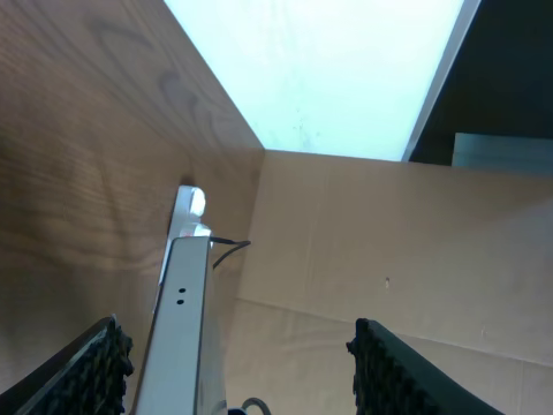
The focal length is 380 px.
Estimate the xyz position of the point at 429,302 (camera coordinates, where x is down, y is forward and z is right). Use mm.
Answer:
(214, 864, 342)

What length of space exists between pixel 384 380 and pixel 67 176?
373 millimetres

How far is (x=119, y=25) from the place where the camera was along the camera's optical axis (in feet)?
1.324

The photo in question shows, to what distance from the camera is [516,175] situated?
34.56 inches

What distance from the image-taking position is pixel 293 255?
0.957 metres

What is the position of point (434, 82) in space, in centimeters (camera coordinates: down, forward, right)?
(-19.6, 60.4, 24.8)

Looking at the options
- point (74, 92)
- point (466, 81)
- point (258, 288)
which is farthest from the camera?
point (258, 288)

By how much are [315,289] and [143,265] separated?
0.508 metres

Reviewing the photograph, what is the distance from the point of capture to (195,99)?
60.7 cm

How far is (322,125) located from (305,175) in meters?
0.196

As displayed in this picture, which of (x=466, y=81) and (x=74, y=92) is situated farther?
(x=466, y=81)

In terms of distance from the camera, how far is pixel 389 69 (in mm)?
587

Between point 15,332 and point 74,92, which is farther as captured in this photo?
point 74,92

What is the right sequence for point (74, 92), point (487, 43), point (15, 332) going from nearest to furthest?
point (15, 332) < point (74, 92) < point (487, 43)

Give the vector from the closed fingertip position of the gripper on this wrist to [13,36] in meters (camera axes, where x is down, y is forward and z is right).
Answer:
(-0.171, 0.188, -0.203)

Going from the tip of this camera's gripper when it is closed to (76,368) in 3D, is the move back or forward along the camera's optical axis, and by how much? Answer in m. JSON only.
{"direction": "back", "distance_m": 0.028}

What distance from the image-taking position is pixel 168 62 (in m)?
0.513

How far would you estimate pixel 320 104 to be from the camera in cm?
72.8

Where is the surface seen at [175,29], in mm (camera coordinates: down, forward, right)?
(-251, 518, -143)

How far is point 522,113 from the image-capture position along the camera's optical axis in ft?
2.568

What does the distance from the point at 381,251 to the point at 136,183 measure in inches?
24.67

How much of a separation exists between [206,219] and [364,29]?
422mm

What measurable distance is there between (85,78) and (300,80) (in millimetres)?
380

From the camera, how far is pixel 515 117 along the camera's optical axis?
0.800 meters

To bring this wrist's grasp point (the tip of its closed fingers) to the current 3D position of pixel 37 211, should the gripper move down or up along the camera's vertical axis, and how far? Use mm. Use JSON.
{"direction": "up", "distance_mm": 30}

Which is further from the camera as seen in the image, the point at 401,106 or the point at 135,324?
the point at 401,106

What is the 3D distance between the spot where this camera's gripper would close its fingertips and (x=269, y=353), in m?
0.885
